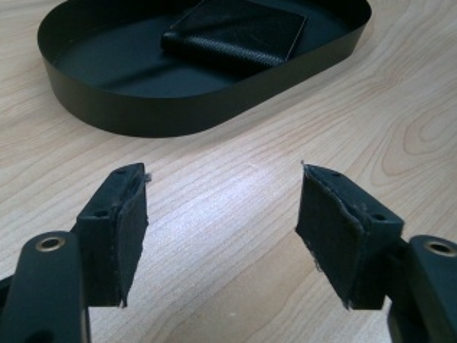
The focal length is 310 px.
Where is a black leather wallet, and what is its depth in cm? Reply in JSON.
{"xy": [237, 35], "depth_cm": 24.3}
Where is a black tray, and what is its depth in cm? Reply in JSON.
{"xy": [129, 103], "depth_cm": 17.4}
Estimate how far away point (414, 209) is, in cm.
17.3
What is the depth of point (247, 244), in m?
0.152
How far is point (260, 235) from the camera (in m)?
0.155
